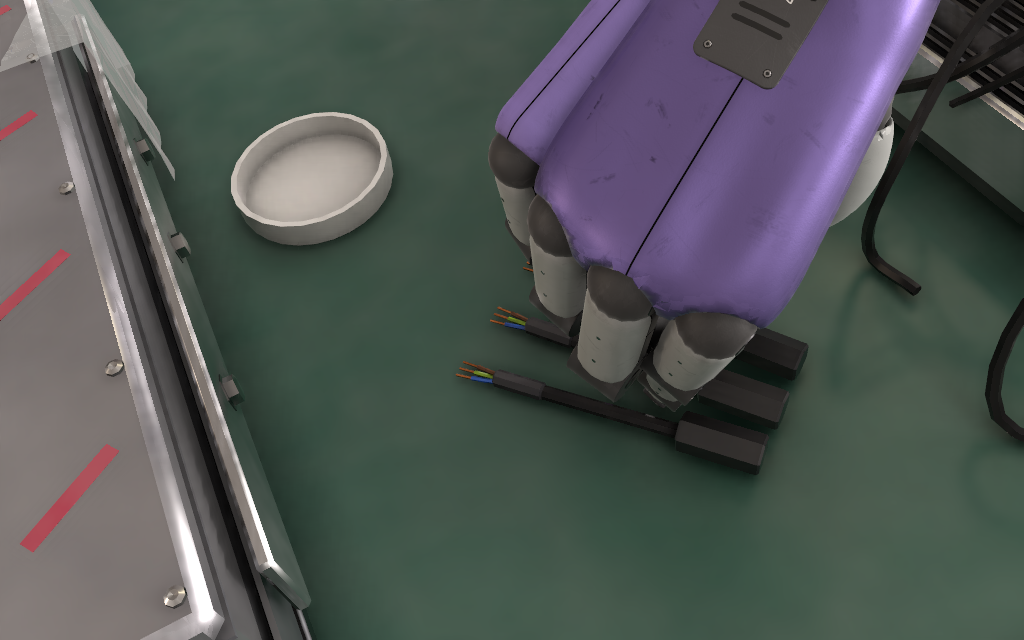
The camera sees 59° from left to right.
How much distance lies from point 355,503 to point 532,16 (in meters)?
0.431

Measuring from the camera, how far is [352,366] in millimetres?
551

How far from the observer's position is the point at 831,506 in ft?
1.504

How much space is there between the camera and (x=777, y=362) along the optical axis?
0.492 meters

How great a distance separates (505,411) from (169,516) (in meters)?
0.206

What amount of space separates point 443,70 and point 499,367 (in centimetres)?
28.5

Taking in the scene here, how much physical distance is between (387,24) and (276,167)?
17.6 cm

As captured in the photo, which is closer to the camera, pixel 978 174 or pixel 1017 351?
pixel 1017 351

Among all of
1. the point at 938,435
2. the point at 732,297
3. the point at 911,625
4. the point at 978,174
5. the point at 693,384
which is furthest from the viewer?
the point at 978,174

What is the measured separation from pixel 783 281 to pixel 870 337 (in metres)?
0.218

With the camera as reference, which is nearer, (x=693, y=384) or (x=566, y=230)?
(x=566, y=230)

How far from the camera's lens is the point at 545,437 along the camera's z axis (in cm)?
50.4

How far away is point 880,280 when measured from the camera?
53.5 cm

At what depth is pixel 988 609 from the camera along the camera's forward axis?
41.9 centimetres

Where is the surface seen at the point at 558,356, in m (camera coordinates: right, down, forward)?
(0.027, 0.022, 0.535)

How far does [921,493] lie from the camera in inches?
17.95

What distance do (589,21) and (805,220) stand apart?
114 millimetres

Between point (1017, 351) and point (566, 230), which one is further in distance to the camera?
point (1017, 351)

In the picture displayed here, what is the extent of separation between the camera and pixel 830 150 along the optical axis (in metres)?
0.317

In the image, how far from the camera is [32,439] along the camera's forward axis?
39.3 cm

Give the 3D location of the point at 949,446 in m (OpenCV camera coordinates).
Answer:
(0.227, 0.066, 0.469)

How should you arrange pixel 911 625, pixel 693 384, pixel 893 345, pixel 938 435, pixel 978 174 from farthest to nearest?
pixel 978 174 → pixel 893 345 → pixel 938 435 → pixel 911 625 → pixel 693 384

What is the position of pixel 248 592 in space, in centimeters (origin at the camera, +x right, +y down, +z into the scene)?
(-12.8, 13.2, 43.9)
